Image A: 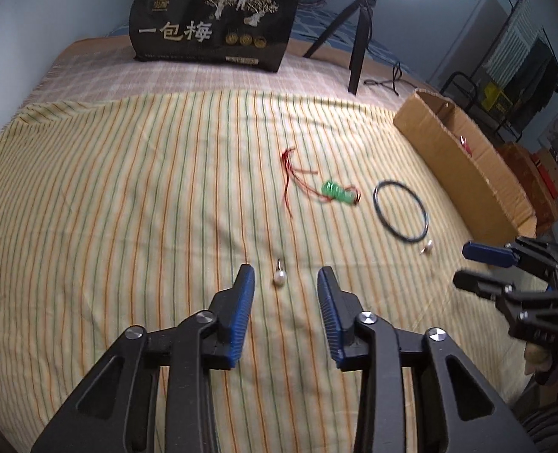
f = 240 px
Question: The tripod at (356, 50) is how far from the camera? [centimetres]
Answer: 29.0cm.

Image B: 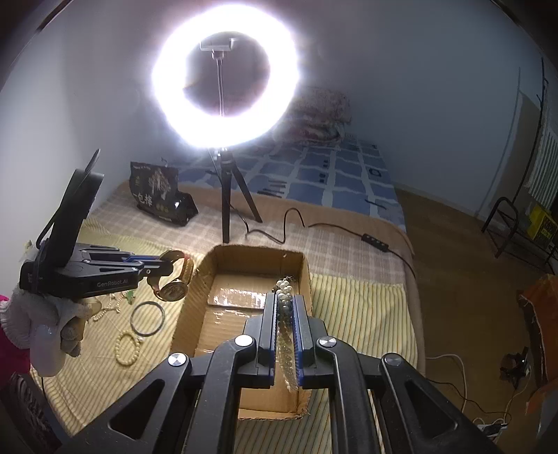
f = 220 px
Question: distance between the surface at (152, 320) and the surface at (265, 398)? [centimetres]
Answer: 22.9cm.

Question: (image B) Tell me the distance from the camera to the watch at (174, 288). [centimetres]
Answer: 20.5cm.

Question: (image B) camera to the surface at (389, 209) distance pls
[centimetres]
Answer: 64.5cm.

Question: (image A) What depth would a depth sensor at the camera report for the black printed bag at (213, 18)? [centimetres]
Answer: 21.7cm.

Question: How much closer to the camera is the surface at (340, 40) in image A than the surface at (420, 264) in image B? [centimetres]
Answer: 36.0cm.

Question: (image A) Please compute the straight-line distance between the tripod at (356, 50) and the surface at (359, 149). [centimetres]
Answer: 20.6cm.

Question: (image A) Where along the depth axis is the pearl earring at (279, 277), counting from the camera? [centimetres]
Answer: 15.5cm.

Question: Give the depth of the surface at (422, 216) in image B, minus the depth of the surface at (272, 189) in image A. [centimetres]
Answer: 108.0cm.

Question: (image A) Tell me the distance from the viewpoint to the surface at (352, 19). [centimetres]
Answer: 113.5cm.

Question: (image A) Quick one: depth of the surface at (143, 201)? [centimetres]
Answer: 15.3cm.

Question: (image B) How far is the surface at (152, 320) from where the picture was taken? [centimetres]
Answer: 31.0cm.

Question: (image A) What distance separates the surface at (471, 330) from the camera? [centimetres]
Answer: 16.7cm.

